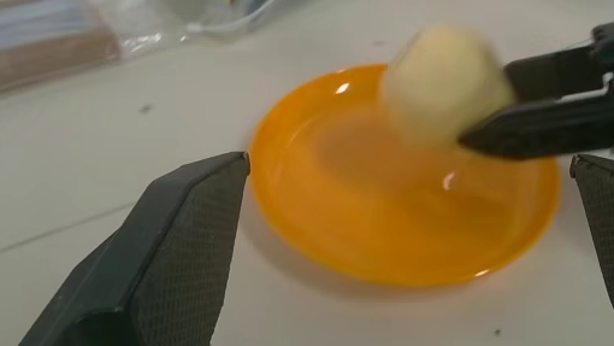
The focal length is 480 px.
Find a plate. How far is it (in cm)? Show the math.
Position in the image: (299, 207)
Opposite edges: (264, 115), (517, 257)
Apparent size = sqrt((517 - 264)**2 + (257 - 115)**2) = 290 px
Actual size ~ 18.3 cm
Distance from the camera = focal length * actual size / apparent size = 480 * 18.3 / 290 = 30.3 cm
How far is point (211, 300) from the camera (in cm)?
8.0
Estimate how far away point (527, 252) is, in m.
0.268
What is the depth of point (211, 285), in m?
0.080
